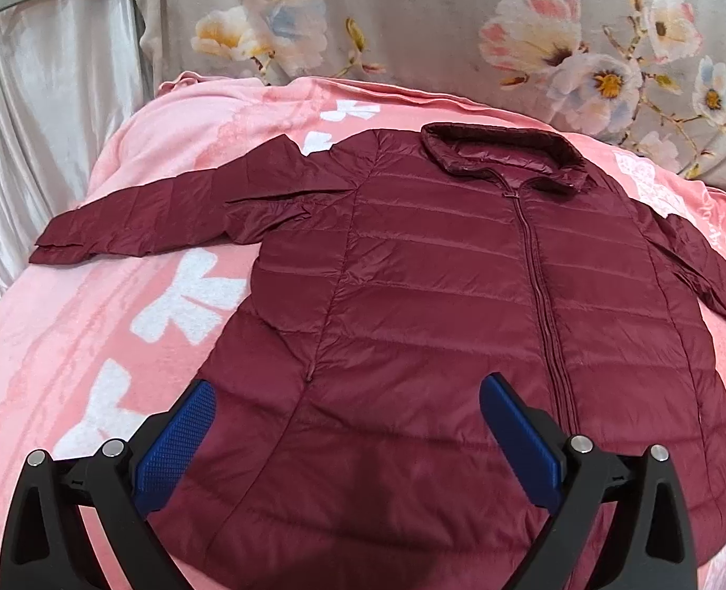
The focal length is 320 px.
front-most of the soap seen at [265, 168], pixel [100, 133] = not in the image
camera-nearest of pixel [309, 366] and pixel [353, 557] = pixel [353, 557]
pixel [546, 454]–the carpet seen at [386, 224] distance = carpet not visible
